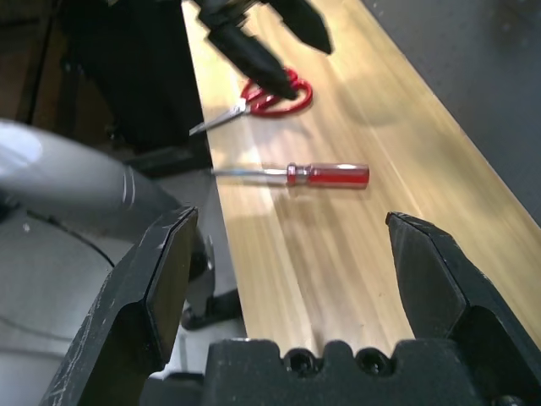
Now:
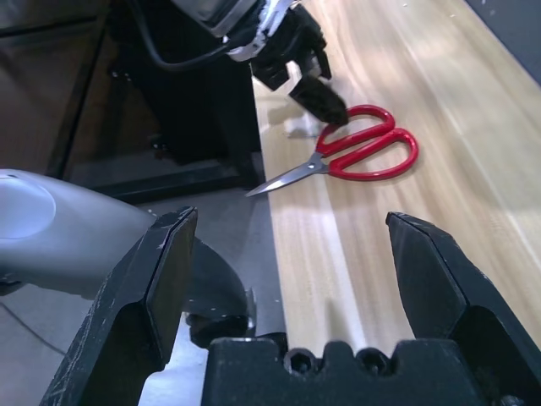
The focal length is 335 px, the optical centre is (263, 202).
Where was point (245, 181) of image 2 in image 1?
[199, 162]
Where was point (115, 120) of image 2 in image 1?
[69, 116]
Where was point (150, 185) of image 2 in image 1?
hidden
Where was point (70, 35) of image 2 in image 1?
[12, 36]
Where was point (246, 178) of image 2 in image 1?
[200, 159]
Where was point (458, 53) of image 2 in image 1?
[345, 28]
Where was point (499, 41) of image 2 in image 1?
[375, 20]
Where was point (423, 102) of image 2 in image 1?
[318, 63]
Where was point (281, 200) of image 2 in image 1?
[216, 133]
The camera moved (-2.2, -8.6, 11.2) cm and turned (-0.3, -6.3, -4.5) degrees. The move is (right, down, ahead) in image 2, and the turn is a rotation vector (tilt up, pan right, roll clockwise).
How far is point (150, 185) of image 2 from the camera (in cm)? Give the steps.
Match in image 1: hidden, so can't triangulate
Depth by eye ~ 103.9 cm
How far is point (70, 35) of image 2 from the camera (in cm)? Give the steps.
Match in image 1: (12, 36)
Lens distortion: small
With the camera's turn undone = (12, 36) rotated by (0.3, 6.3, 4.5) degrees = (77, 29)
Disparity in x = 77 - 70 = 7 px, too small to triangulate
Depth by eye ~ 175.5 cm
